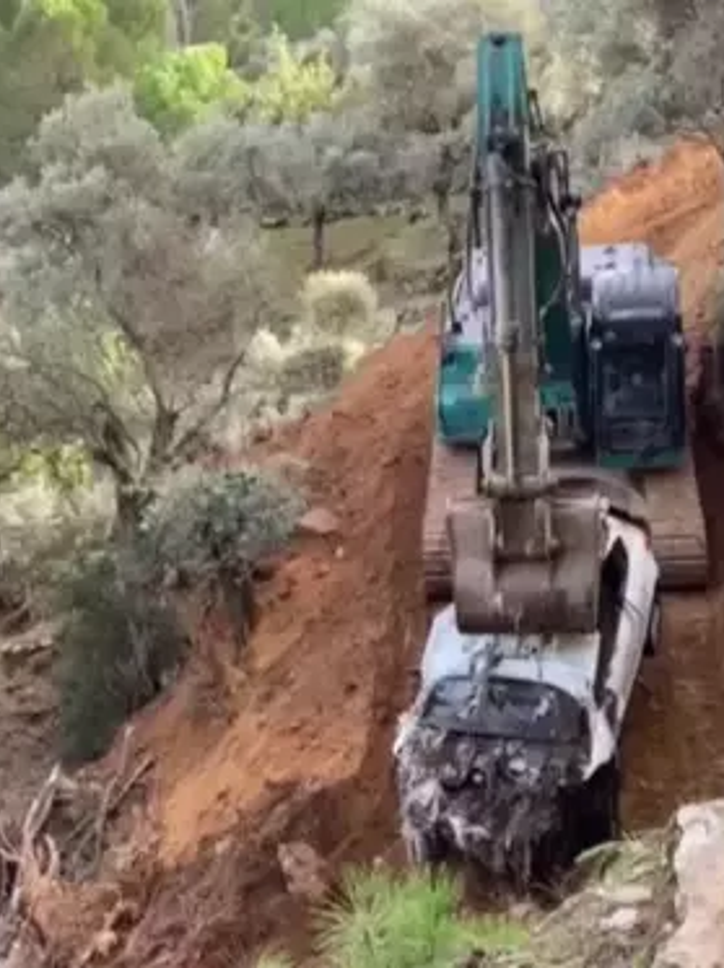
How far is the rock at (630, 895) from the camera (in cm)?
559.0
